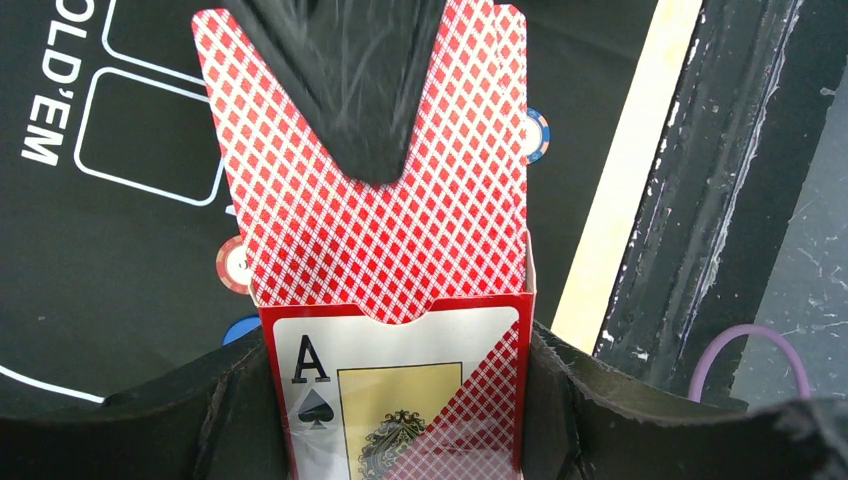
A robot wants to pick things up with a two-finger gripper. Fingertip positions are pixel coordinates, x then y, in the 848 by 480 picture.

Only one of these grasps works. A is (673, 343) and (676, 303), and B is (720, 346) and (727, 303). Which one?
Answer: B

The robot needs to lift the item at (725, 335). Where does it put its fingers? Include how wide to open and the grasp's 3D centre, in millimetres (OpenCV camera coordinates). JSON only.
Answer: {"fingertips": [[730, 342], [732, 303]], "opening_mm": 29, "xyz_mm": [221, 58, 313]}

